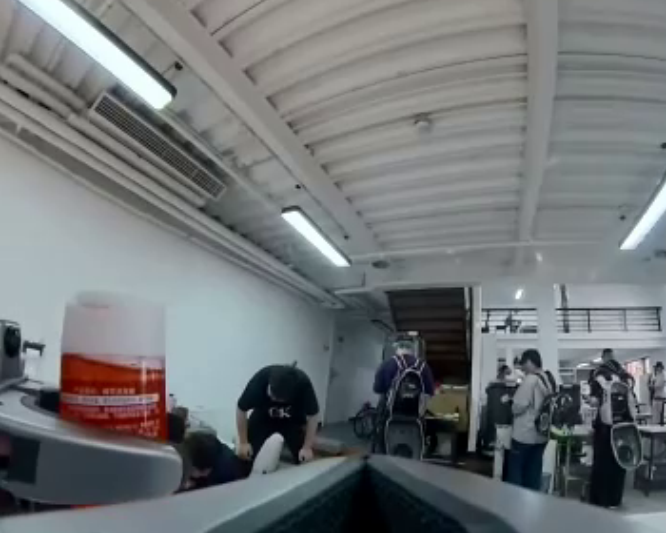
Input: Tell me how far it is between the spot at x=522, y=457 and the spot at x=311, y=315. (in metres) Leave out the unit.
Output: 3.98
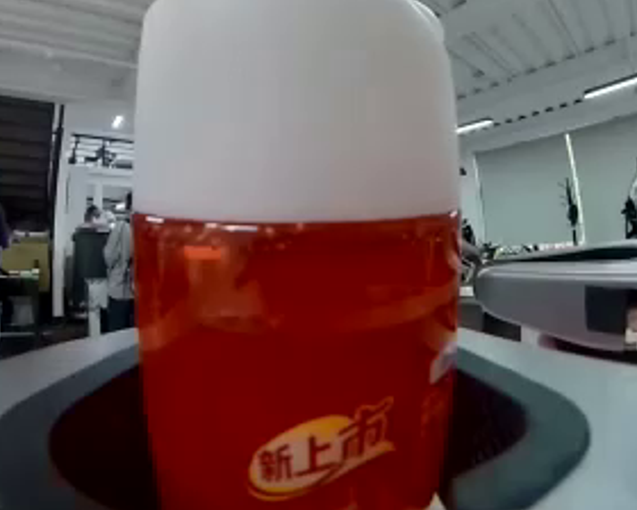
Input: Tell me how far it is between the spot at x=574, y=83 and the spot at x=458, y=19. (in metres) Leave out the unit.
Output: 2.33
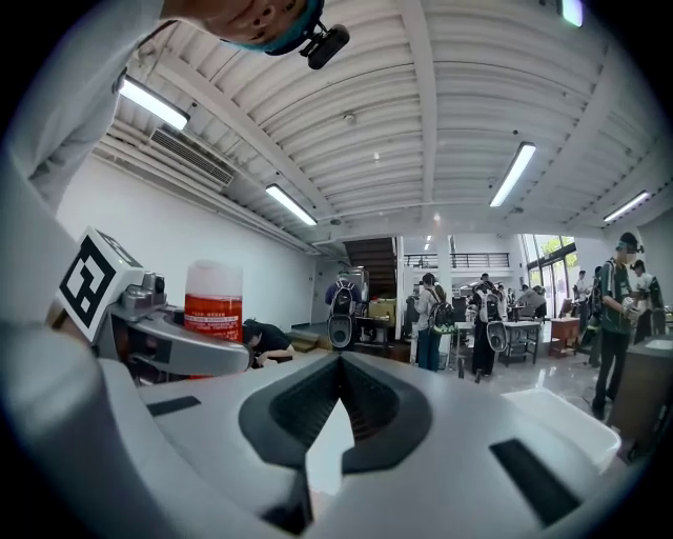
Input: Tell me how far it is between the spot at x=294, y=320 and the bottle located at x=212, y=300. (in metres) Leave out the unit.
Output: 4.72
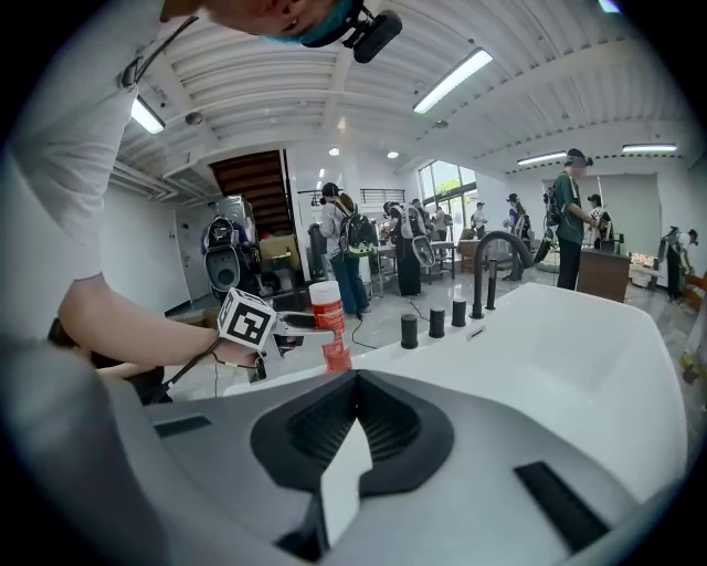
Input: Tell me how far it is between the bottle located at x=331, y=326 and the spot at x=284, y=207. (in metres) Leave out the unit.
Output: 4.21
